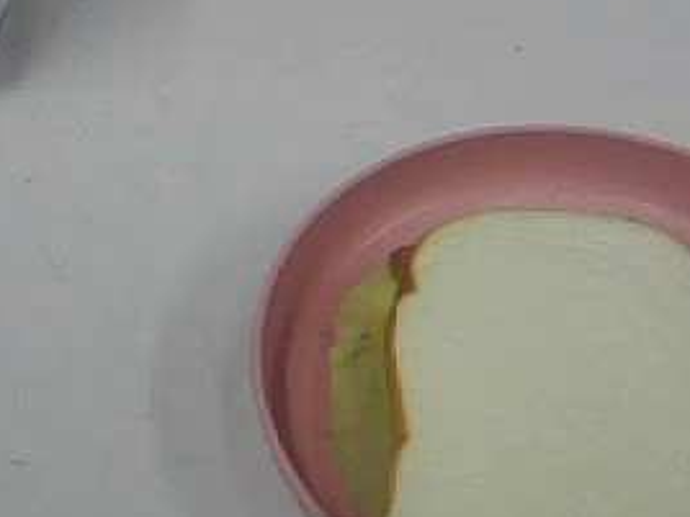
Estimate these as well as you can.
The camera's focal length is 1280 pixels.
Give me the range from the camera to the sandwich at [578, 407]. I need it in cm. Leave out the unit.
Answer: 37.2
which is deeper the spot at pixel [191, 212] or the spot at pixel [590, 507]
Answer: spot at pixel [191, 212]
distance from camera to the spot at pixel [354, 52] in cm? Leave out the unit.
Answer: 55.5
Quick check: how far is the sandwich at [578, 407] from the spot at pixel [354, 52] in cm? Leave out the unit.
Answer: 23.4
